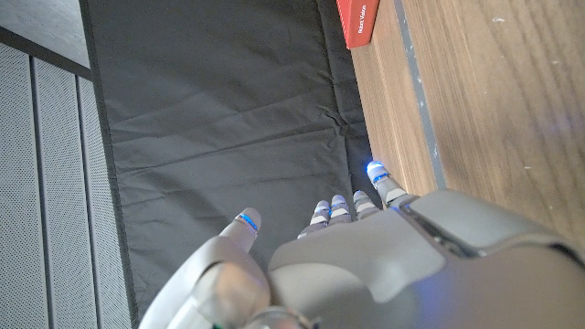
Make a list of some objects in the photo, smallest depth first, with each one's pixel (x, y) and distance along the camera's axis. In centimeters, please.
- red box: [357, 16]; 29.8 cm
- black fabric sheet: [216, 110]; 61.1 cm

